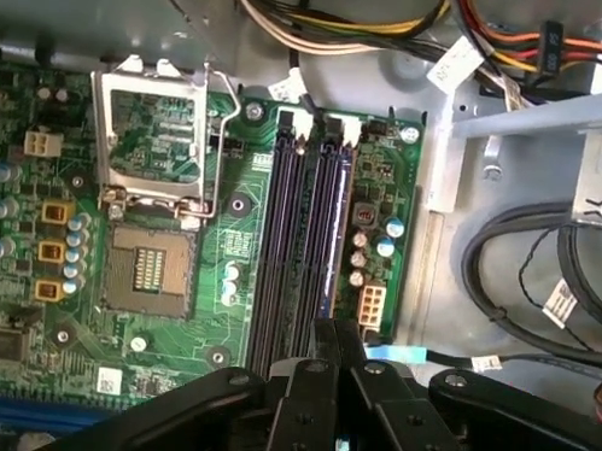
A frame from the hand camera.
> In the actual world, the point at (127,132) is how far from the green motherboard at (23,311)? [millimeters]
approximately 100 mm
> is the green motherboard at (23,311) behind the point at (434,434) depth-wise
yes
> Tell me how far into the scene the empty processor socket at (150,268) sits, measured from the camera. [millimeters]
approximately 225 mm
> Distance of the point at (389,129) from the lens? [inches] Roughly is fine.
approximately 9 in
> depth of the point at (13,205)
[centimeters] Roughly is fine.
approximately 22 cm
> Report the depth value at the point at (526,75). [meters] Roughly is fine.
approximately 0.20 m
